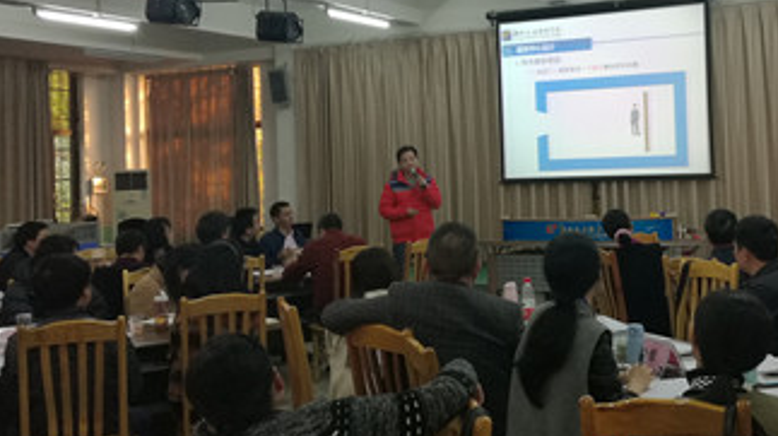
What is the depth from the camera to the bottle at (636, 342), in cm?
370.0
